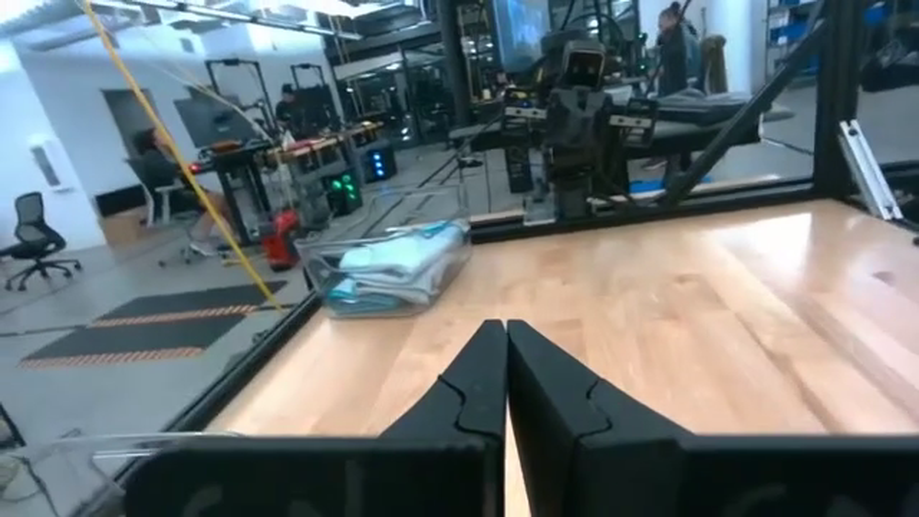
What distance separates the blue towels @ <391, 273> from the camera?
The blue towels @ <391, 273> sits about 571 millimetres away.
